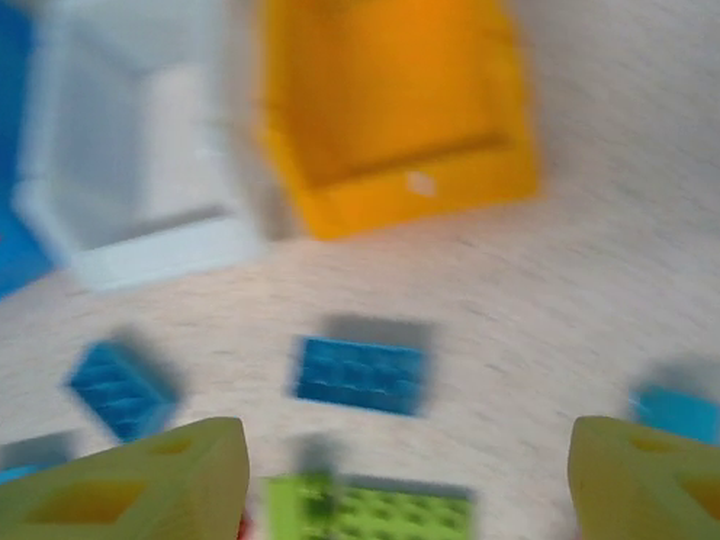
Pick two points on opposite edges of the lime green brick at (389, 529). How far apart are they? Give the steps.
True size ≈ 6.4 cm
Edges: (333, 523), (467, 538)
Size in pixels = √((467 − 333)² + (538 − 523)²) = 135 px
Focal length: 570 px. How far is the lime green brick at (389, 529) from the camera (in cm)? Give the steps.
Depth = focal length × true size ÷ size in pixels = 570 × 6.4 ÷ 135 = 27.0 cm
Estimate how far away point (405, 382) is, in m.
0.267
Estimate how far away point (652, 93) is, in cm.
29.4
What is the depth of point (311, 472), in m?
0.271
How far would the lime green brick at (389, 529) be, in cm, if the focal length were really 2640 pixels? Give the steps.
Depth = focal length × true size ÷ size in pixels = 2640 × 6.4 ÷ 135 = 125.2 cm
